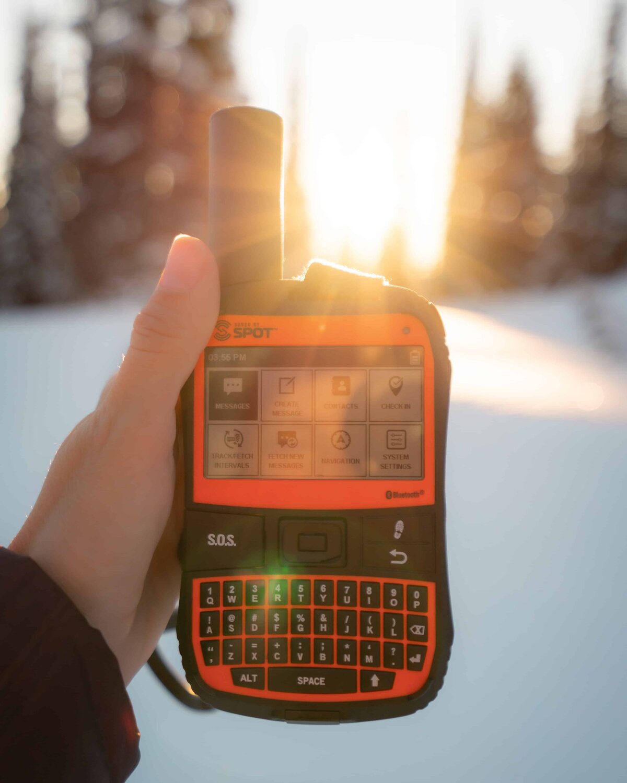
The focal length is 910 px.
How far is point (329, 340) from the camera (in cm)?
25.3
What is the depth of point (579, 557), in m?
0.34
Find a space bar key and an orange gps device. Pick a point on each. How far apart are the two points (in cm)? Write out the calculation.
Space bar key: pixel (312, 679), depth ≈ 24.4 cm
Orange gps device: pixel (309, 474), depth ≈ 25.3 cm
Gap across the image ≈ 5.5 cm
Depth gap = 25.3 - 24.4 = 0.9 cm
Total distance = sqrt(gap across the image^2 + depth gap^2) = sqrt(5.5^2 + 0.9^2) = 5.6 cm
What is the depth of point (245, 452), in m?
0.26
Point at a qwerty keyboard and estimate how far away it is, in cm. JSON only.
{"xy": [315, 636], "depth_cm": 24.5}
